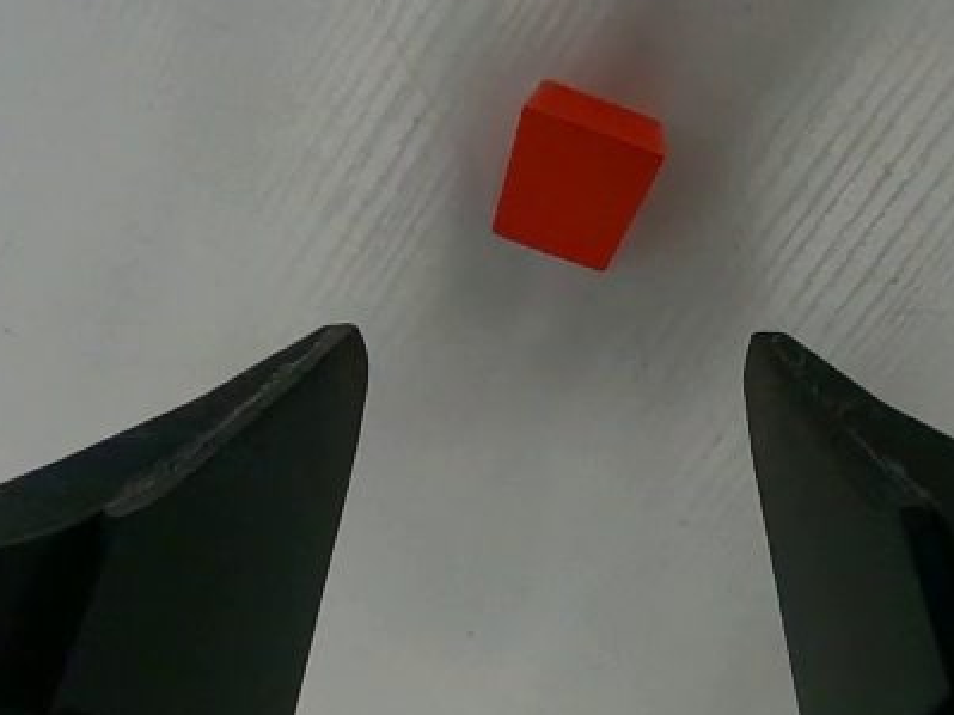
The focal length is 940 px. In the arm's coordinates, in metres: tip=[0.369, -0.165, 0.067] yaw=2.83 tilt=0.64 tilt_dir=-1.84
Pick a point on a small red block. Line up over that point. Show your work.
Small red block: at (589, 156)
Where the gripper would land: (570, 269)
Error right in the image ≈ 0.005 m
Error up in the image ≈ 0.028 m
Image right, in the arm's axes = (cos(yaw), sin(yaw)) = (cos(2.83), sin(2.83)) = (-0.952, 0.307)
Image up, in the arm's axes = (-sin(yaw), cos(yaw)) = (-0.307, -0.952)
Move = error right × image right + error up × image up = 0.005 × (-0.952, 0.307) + 0.028 × (-0.307, -0.952) = (-0.013, -0.025) m
Target = tip + move = (0.369, -0.165) + (-0.013, -0.025) = (0.356, -0.190) m
Distance to move = √((-0.013)² + (-0.025)²) = 0.028 m
Lined up already (within 0.02 m)? 0.028 ≥ 0.02, so no
